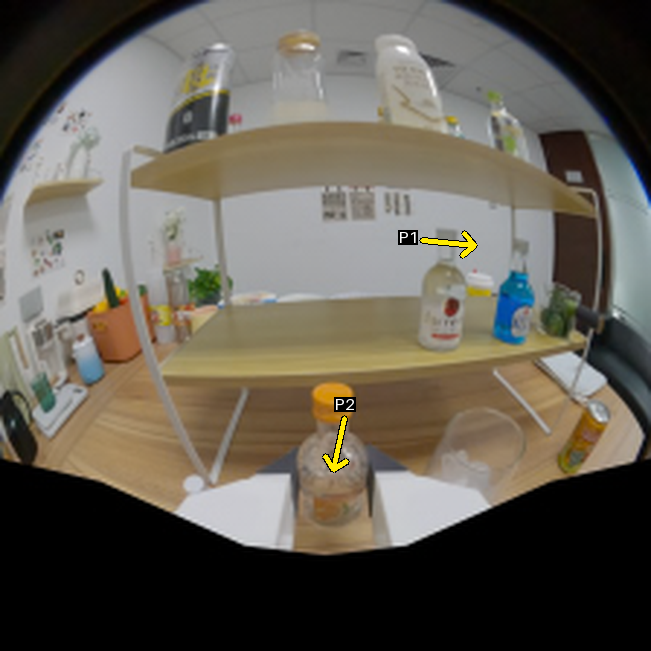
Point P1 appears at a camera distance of 187 centimetres.
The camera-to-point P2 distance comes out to 10 centimetres.
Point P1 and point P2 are 234 centimetres apart.
